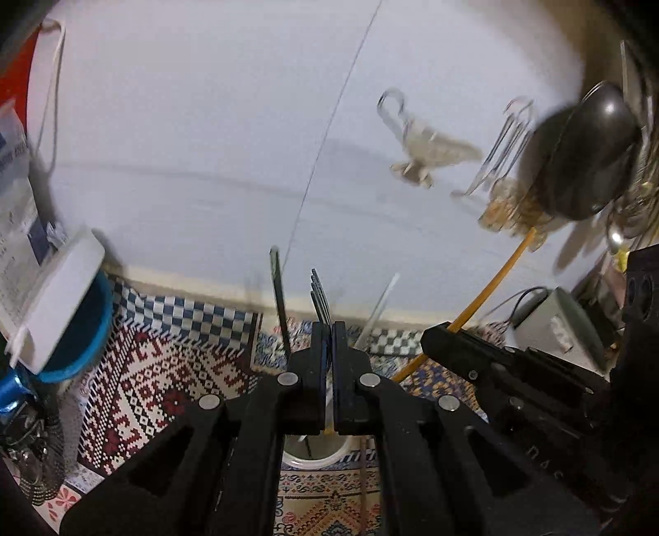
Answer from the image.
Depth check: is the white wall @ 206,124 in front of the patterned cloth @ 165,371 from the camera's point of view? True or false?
true
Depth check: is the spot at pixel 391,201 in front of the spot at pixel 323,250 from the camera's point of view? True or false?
true
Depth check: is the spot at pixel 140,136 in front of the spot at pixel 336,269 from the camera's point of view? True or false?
true
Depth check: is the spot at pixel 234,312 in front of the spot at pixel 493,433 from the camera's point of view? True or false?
false
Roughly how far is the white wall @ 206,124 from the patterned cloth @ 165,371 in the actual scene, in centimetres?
Somewhere around 27.8 centimetres.
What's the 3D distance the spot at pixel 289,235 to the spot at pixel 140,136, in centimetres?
Close to 19.6 centimetres.
